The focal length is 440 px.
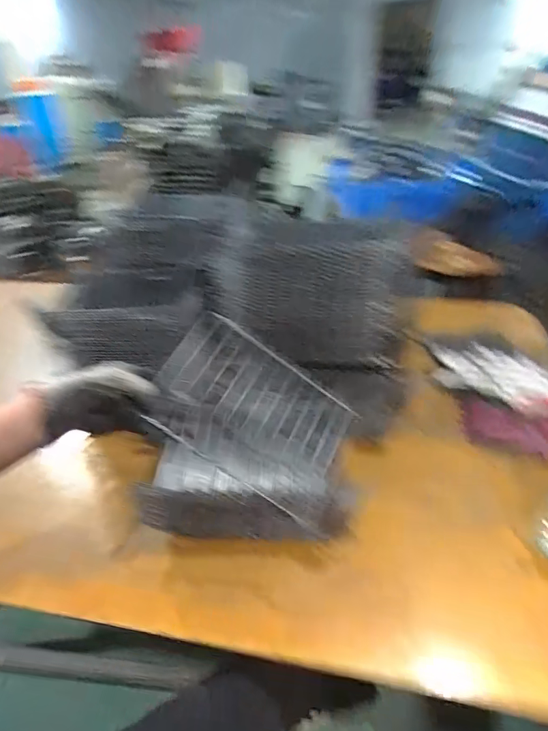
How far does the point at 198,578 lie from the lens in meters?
0.543

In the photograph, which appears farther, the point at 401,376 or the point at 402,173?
the point at 402,173

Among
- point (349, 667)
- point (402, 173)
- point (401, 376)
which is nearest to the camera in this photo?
point (349, 667)

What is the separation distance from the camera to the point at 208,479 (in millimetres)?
527

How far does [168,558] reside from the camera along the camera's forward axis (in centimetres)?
57.4

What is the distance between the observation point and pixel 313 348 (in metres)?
0.769

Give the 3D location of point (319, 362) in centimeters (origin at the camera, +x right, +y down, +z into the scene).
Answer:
(7.9, -0.1, 77.6)

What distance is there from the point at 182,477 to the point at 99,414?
134 mm

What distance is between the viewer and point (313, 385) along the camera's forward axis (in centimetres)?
61.8

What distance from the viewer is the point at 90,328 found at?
0.795m

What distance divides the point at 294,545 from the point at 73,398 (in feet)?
1.192

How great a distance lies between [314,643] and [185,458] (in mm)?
267

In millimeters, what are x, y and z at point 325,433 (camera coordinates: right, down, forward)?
(70, 95, 592)

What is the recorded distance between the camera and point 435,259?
67.39 inches

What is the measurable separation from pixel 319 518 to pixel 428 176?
2135 millimetres

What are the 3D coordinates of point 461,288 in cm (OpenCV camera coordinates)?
(70.3, -27.8, 172.5)

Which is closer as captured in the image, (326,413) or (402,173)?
(326,413)

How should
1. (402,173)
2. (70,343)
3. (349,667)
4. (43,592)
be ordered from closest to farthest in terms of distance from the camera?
(349,667) → (43,592) → (70,343) → (402,173)

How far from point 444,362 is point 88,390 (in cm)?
72.3

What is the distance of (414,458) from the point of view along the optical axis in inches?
30.11

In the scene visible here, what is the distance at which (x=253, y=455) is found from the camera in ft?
1.750

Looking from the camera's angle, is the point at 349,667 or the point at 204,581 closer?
the point at 349,667

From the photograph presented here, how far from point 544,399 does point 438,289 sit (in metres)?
1.021
